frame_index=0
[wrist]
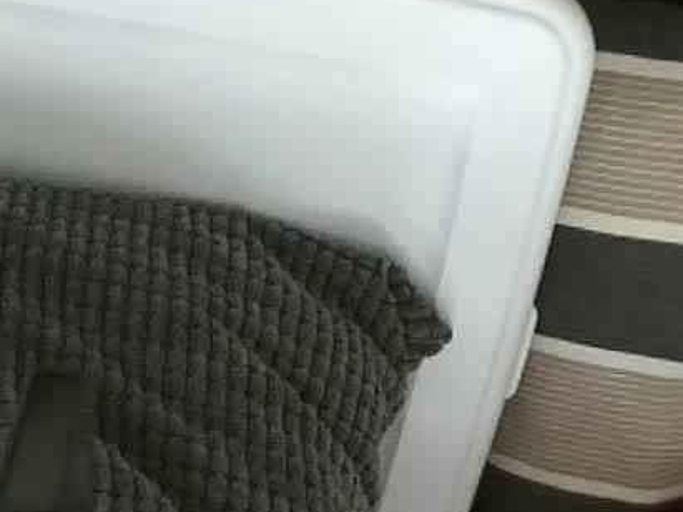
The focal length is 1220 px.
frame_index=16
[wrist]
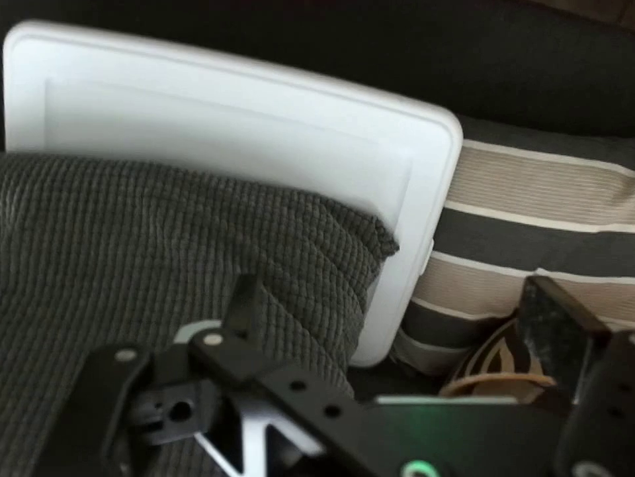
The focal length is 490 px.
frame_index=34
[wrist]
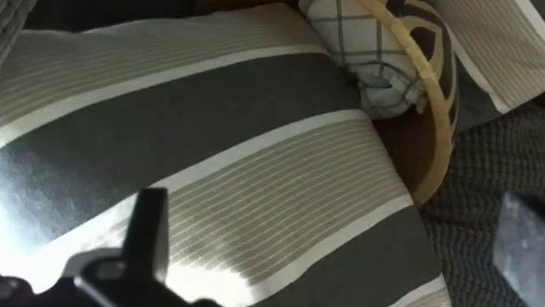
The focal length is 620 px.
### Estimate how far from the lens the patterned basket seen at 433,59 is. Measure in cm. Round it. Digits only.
53

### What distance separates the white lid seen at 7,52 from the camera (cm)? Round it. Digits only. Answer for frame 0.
59

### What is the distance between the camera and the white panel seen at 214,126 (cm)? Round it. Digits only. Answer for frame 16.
60

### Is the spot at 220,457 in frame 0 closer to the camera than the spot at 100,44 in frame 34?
nope

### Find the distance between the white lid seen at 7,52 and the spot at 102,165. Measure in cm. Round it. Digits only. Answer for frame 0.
7

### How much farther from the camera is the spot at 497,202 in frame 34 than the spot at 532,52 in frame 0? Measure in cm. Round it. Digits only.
15

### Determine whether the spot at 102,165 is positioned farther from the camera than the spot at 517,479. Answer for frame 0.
nope

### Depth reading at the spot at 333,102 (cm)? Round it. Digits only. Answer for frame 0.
62

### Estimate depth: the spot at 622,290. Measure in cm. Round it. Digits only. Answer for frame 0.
69

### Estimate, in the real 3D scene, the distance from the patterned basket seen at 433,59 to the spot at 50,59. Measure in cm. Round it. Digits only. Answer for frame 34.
31

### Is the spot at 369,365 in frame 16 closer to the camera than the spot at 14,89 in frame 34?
nope

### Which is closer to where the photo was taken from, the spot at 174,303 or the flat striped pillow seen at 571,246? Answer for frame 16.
spot at 174,303

